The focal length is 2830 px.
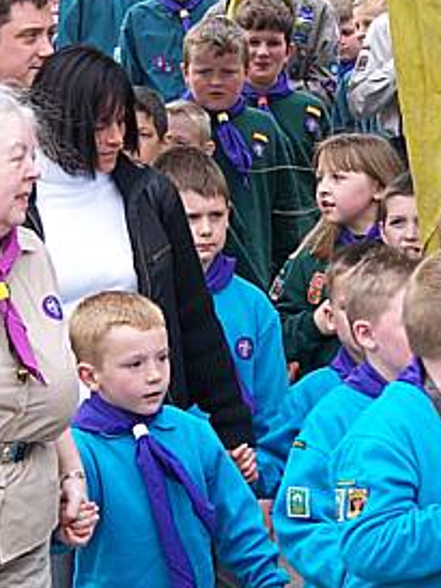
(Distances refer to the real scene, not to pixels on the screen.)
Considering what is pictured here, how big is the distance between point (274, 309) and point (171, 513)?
1.60 m

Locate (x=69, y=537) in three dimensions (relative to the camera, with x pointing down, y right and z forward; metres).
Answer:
(0.52, -0.32, 6.02)

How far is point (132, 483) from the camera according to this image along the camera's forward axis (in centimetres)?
627

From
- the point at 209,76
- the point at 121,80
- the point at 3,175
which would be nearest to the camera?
the point at 3,175

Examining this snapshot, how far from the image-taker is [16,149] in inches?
227

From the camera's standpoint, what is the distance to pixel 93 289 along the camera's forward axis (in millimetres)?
6823

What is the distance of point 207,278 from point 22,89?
967 millimetres

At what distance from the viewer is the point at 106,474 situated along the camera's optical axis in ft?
20.6

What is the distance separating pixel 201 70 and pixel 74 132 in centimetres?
244

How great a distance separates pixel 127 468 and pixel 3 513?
0.59 metres

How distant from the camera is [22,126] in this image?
5.79 metres

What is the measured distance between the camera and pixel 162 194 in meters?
6.89

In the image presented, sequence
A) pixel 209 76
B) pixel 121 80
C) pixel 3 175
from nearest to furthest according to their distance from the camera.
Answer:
pixel 3 175 < pixel 121 80 < pixel 209 76

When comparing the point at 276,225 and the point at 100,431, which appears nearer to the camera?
the point at 100,431

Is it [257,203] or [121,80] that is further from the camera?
[257,203]

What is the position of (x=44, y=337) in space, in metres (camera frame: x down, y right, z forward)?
(0.09, -0.36, 5.83)

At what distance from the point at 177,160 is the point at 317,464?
1681 millimetres

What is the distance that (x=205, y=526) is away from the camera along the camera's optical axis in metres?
6.34

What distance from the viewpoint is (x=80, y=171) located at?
22.4 feet

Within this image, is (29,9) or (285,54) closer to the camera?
(29,9)

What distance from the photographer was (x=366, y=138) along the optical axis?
310 inches

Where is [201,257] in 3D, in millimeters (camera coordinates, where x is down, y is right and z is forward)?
(-96, -51, 7442)

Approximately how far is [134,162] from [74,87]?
295 millimetres
